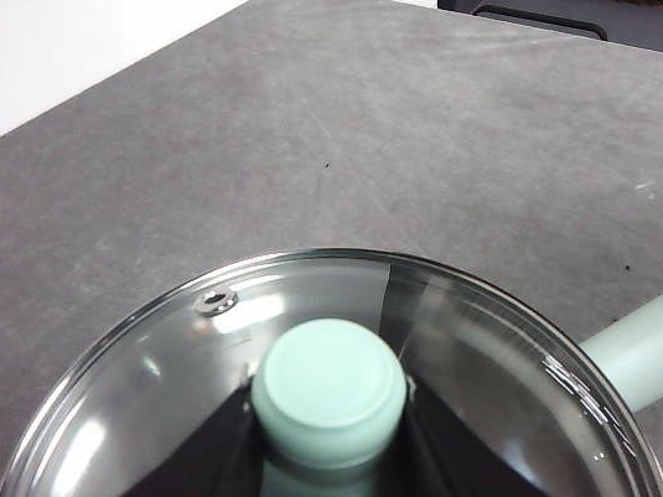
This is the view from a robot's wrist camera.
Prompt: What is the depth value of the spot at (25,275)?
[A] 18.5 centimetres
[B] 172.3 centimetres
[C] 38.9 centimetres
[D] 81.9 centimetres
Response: [C]

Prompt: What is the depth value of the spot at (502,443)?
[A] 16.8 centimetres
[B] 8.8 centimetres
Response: [A]

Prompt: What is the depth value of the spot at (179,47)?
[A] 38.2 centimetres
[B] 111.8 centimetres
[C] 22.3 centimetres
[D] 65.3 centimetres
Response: [D]

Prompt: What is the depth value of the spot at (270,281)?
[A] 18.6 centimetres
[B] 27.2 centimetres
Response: [A]

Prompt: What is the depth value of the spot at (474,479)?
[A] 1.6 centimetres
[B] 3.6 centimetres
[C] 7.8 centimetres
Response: [C]

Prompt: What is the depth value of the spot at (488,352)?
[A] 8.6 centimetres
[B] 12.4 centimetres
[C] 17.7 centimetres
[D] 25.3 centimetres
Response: [C]

